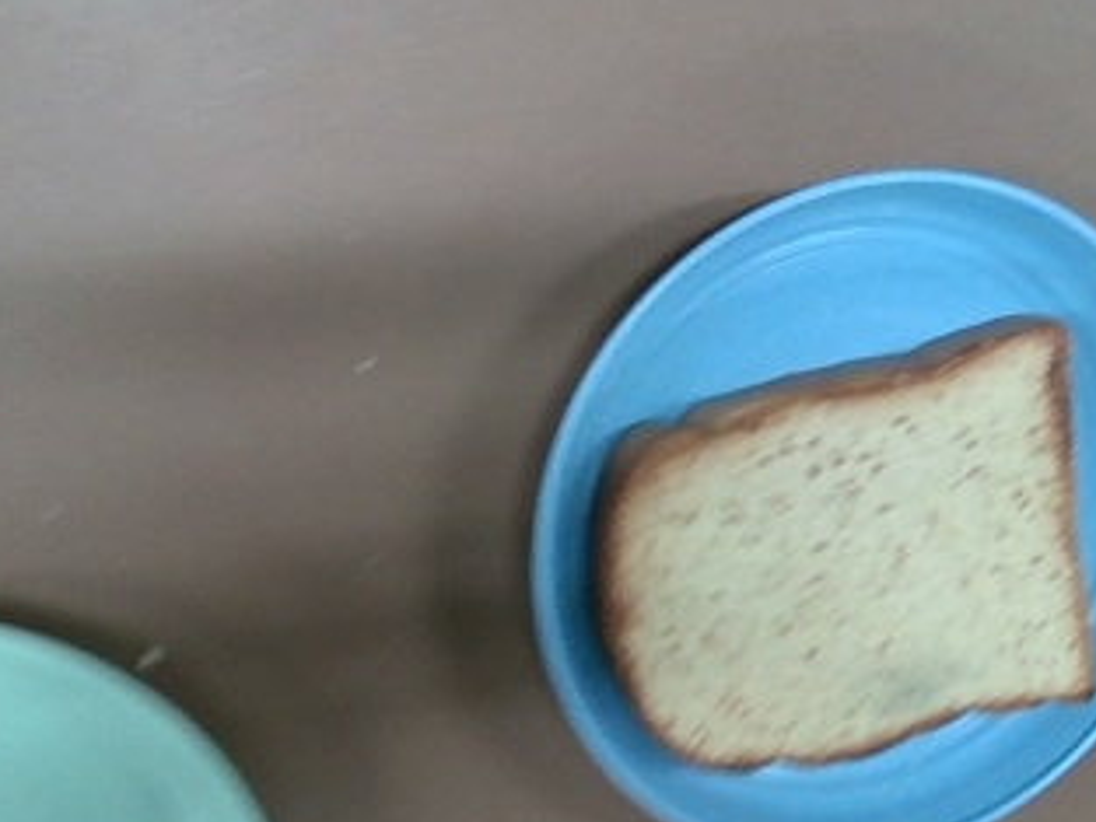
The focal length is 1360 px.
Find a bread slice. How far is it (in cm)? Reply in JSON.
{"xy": [842, 568], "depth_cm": 37.0}
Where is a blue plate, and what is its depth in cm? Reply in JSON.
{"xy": [873, 264], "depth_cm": 36.8}
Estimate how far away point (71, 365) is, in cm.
33.6
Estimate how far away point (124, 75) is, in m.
0.32
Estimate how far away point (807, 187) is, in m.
0.37
